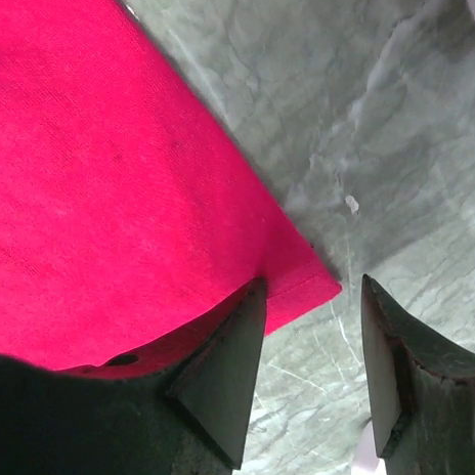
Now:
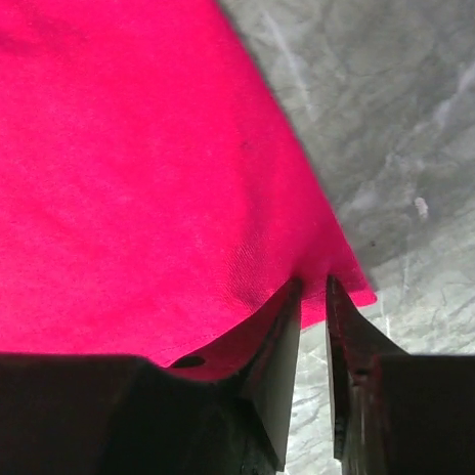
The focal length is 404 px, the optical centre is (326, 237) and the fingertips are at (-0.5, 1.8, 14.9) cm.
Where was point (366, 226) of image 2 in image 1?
[303, 228]
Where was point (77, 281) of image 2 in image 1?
[25, 304]
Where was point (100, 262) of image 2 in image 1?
[46, 282]
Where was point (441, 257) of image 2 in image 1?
[381, 253]
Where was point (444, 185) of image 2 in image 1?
[371, 182]
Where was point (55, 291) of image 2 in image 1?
[4, 317]
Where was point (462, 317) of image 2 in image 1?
[413, 312]
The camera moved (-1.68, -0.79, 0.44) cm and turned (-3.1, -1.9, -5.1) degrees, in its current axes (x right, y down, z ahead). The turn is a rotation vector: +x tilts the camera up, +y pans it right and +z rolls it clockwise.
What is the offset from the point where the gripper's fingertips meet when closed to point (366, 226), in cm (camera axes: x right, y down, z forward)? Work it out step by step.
Same point in image 1: (303, 228)
Lens distortion: small
Corrected for the turn = (303, 228) rotated by (3.1, 1.9, 5.1) degrees = (318, 205)
Parallax in x = 318 − 366 = -48 px
Pixels from centre = 318 − 326 = -8 px
Depth = (focal length × move right − pixels from centre × move ahead) ÷ parallax = (404 × (-1.68) − (-8) × 0.44) ÷ (-48) = (-678.72 − (-3.52)) ÷ (-48) = -675.2 ÷ (-48) = 14.1 cm
Right of the camera = (x − centre x) × depth ÷ focal length = (366 − 326) × 14.1 ÷ 404 = 1.4 cm
Down from the camera = (y − centre y) × depth ÷ focal length = (226 − 237) × 14.1 ÷ 404 = -0.4 cm
Offset = (right, down, depth) − fingertips = (1.4, -0.4, 14.1) − (-0.5, 1.8, 14.9) = (1.9, -2.2, -0.8) cm
Would the fingertips close on that exact spot? no
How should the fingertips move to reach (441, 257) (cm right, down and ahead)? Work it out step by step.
Same point in image 1: (381, 253)
Lens distortion: small
Corrected for the turn = (381, 253) rotated by (3.1, 1.9, 5.1) degrees = (394, 237)
Parallax in x = 394 − 441 = -47 px
Pixels from centre = 394 − 326 = 68 px
Depth = (focal length × move right − pixels from centre × move ahead) ÷ parallax = (404 × (-1.68) − 68 × 0.44) ÷ (-47) = (-678.72 − 29.92) ÷ (-47) = -708.64 ÷ (-47) = 15.1 cm
Right of the camera = (x − centre x) × depth ÷ focal length = (441 − 326) × 15.1 ÷ 404 = 4.3 cm
Down from the camera = (y − centre y) × depth ÷ focal length = (257 − 237) × 15.1 ÷ 404 = 0.7 cm
Offset = (right, down, depth) − fingertips = (4.3, 0.7, 15.1) − (-0.5, 1.8, 14.9) = (4.8, -1.1, 0.2) cm
Would the fingertips close on that exact spot? maybe
